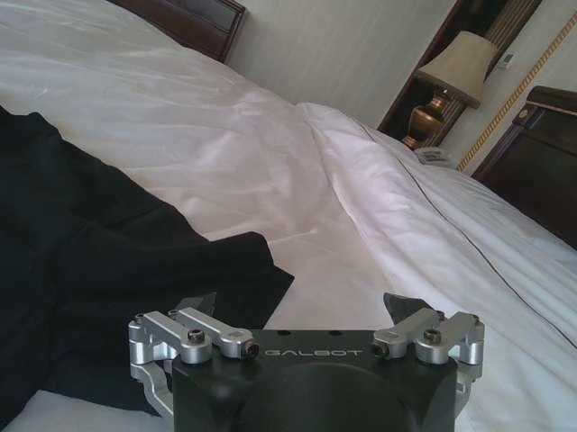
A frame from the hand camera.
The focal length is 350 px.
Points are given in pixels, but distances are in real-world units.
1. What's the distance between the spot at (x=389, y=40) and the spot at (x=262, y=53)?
111.8 centimeters
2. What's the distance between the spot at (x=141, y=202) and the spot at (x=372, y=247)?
29.1 centimeters
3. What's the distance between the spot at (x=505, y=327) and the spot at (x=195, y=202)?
33.5 centimeters
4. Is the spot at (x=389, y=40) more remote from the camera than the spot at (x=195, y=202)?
yes
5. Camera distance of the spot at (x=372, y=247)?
46.7 centimeters
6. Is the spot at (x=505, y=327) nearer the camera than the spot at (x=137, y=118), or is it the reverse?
the spot at (x=505, y=327)
